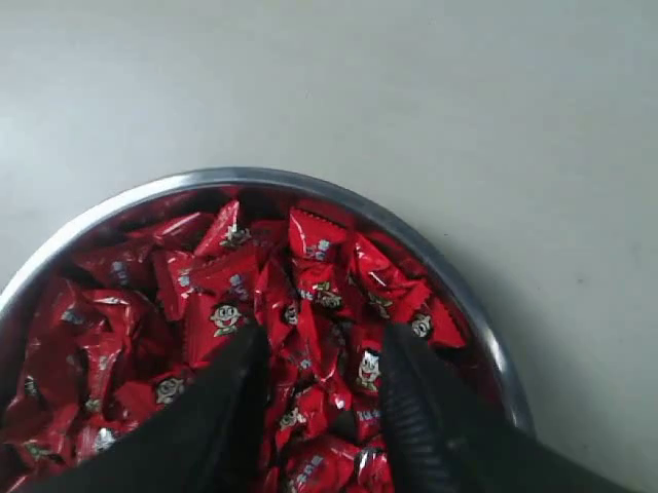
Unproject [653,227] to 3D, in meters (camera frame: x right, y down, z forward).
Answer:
(0.141, 0.001, 0.221)

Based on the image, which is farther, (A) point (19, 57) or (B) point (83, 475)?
(A) point (19, 57)

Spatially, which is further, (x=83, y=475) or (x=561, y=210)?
(x=561, y=210)

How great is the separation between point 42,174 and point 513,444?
266mm

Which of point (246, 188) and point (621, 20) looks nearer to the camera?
point (246, 188)

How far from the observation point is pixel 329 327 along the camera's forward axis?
201 mm

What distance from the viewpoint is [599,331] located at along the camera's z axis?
8.53 inches

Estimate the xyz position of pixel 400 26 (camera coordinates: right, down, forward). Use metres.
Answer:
(0.037, -0.099, 0.254)

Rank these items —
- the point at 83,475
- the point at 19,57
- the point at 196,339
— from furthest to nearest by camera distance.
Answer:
the point at 19,57 → the point at 196,339 → the point at 83,475

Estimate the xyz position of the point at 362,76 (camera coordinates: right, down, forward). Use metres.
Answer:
(0.017, -0.074, 0.252)

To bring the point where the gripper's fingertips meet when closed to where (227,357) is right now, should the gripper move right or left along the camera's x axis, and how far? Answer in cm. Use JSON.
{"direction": "left", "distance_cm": 1.8}

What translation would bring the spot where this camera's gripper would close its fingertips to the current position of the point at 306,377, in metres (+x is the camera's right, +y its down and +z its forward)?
(-0.008, 0.033, 0.094)

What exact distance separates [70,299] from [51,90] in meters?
0.122

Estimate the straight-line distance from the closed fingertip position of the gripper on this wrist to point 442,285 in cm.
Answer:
8.6

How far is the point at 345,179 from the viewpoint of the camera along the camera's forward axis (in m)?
0.243

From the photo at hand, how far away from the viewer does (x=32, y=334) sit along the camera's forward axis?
0.219 m

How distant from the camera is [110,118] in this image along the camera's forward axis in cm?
26.5

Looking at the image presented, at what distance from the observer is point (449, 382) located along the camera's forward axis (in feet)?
0.293

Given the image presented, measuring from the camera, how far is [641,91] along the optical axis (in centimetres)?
23.3

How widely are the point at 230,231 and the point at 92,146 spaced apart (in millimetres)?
104

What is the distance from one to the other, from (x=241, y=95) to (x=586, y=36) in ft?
0.553

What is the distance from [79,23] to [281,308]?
197 mm

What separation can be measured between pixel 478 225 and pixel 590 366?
74 millimetres

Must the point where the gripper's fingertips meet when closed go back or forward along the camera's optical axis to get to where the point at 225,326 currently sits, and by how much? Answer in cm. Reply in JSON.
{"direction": "forward", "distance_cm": 8.8}

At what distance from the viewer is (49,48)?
27.8 centimetres

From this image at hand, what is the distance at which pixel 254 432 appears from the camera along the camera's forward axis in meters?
0.100

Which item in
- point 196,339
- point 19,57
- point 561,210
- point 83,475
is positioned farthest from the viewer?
point 19,57
